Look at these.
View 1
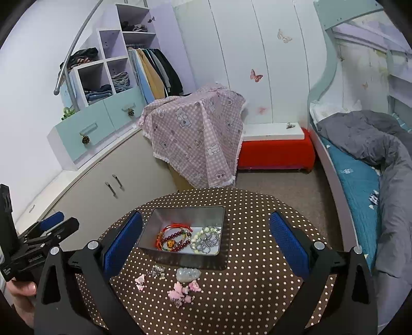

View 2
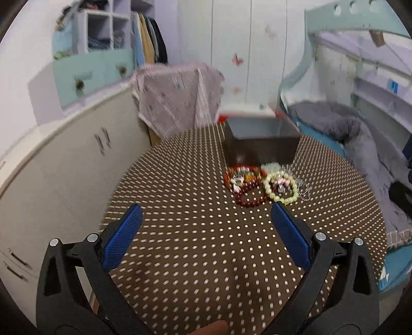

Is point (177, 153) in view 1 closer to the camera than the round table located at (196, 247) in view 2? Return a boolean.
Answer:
false
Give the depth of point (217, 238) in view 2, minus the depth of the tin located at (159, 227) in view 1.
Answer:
-8 cm
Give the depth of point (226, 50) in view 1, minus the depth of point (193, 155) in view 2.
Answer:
72 cm
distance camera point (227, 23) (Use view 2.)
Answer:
118 cm
